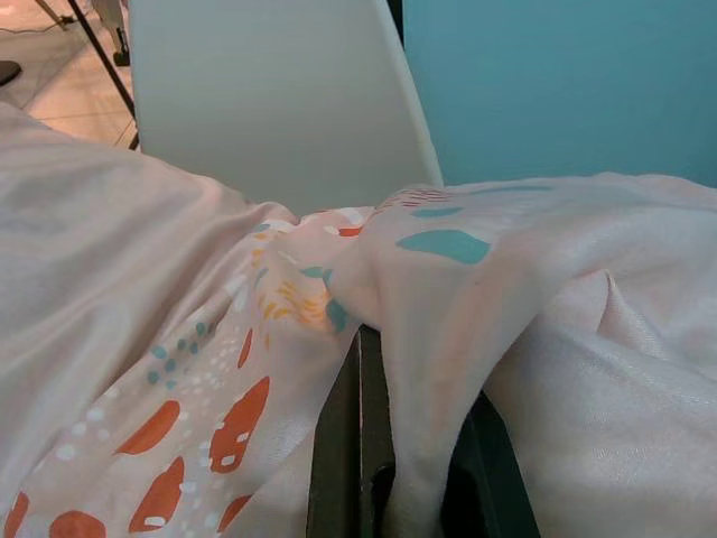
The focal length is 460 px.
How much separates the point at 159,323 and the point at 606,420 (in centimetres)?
23.7

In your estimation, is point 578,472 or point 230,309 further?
point 230,309

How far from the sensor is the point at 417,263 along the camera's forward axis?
0.087 m

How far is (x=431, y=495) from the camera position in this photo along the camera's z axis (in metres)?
0.063

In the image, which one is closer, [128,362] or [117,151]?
[128,362]

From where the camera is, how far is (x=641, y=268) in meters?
0.115

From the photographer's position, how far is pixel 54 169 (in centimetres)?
29.3

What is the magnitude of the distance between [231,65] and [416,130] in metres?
0.182

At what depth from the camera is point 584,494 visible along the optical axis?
0.262ft

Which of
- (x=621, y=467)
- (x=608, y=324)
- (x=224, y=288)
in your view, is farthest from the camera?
(x=224, y=288)

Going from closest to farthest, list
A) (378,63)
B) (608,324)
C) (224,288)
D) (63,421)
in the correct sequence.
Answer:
(608,324)
(63,421)
(224,288)
(378,63)

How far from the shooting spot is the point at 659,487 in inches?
3.09

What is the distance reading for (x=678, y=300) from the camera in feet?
0.382

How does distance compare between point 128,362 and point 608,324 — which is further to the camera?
point 128,362

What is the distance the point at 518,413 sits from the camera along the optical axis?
0.086 metres

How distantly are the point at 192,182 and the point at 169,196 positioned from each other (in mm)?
35

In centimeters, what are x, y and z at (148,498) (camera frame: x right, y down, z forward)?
(-7.7, 8.8, 17.1)

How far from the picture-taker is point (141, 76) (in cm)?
43.2

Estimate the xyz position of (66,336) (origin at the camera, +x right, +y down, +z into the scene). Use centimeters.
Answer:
(-14.7, 3.7, 23.3)

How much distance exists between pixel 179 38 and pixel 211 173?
4.88 inches

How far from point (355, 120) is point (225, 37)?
0.138 metres

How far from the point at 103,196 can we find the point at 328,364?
262mm

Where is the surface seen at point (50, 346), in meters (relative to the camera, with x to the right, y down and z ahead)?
(-0.151, 0.041, 0.228)
